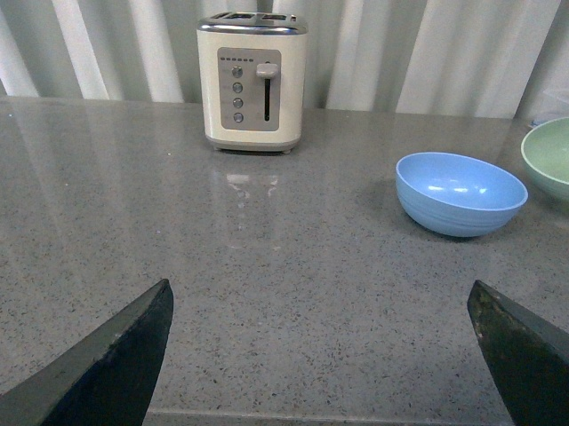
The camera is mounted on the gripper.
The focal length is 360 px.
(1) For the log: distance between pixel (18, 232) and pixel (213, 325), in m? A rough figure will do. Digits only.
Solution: 0.25
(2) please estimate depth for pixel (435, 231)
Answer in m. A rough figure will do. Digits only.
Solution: 0.37
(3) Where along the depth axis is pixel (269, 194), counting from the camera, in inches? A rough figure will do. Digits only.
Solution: 18
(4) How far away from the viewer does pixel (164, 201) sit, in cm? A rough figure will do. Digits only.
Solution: 43
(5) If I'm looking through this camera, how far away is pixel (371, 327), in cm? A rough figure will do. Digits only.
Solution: 28
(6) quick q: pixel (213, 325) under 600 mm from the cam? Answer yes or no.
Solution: yes
